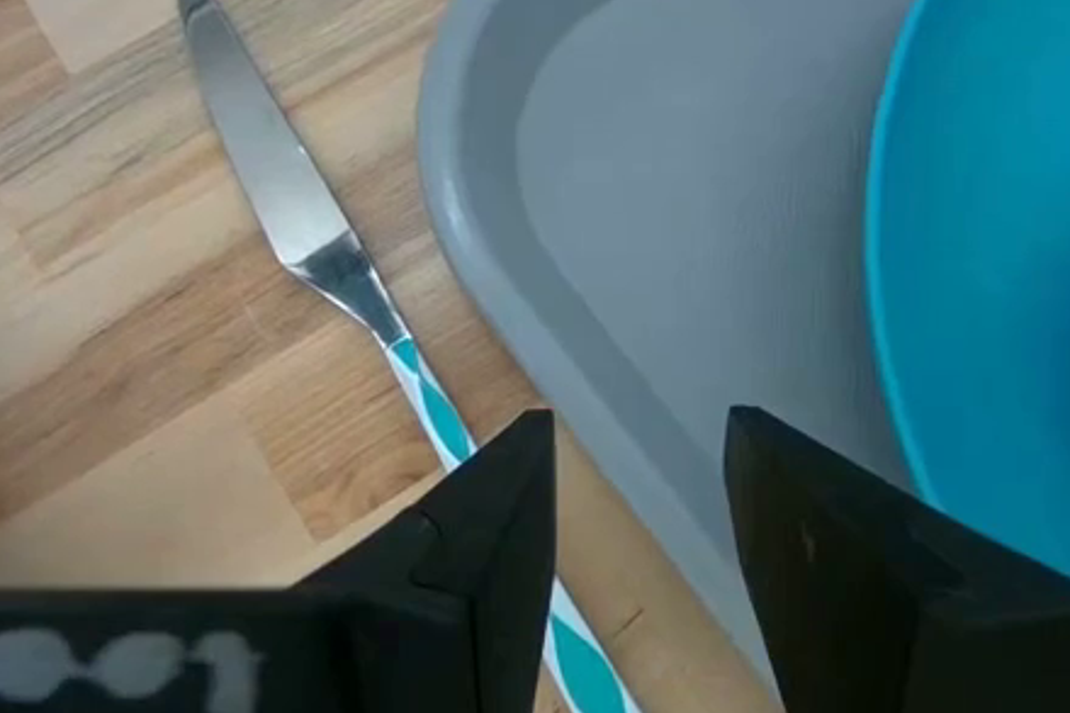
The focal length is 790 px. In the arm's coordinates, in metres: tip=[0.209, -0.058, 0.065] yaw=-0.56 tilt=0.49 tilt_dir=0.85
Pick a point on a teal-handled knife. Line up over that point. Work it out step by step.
Teal-handled knife: at (322, 254)
Going straight down, the gripper lands at: (602, 433)
Error right in the image ≈ -0.066 m
Error up in the image ≈ 0.043 m
Image right, in the arm's axes = (cos(yaw), sin(yaw)) = (cos(-0.56), sin(-0.56)) = (0.847, -0.531)
Image up, in the arm's axes = (-sin(yaw), cos(yaw)) = (0.531, 0.847)
Move = error right × image right + error up × image up = -0.066 × (0.847, -0.531) + 0.043 × (0.531, 0.847) = (-0.033, 0.071) m
Goal = tip + move = (0.209, -0.058) + (-0.033, 0.071) = (0.176, 0.013) m
Distance to move = √((-0.033)² + 0.071²) = 0.078 m
Lined up before moving (within 0.02 m)? 0.078 ≥ 0.02, so no
